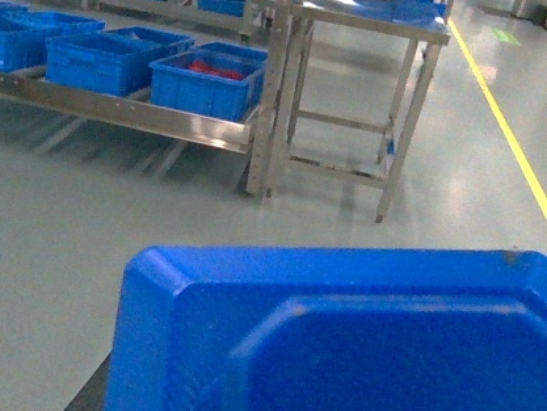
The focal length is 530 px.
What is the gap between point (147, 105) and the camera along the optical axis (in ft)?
6.274

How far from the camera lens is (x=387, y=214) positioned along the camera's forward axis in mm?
2260

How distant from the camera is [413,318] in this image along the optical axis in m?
0.058

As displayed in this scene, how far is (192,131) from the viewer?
192.6 cm

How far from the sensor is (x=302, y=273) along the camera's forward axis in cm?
7.0

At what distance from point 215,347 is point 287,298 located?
0.011 metres

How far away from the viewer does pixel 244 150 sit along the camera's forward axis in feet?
6.347

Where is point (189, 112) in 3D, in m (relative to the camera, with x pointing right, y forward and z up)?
(-0.306, 1.909, 0.339)

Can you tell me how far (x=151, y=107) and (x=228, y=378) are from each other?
1.947 meters

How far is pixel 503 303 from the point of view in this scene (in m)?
0.062

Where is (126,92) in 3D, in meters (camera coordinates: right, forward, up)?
(-0.570, 2.029, 0.439)

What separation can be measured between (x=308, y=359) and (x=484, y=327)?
2.0 centimetres

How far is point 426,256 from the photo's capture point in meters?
0.074

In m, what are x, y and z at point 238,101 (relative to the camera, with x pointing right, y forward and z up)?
(-0.128, 1.879, 0.371)

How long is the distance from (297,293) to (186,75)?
187.7 centimetres

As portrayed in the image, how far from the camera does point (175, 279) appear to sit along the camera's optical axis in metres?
0.070
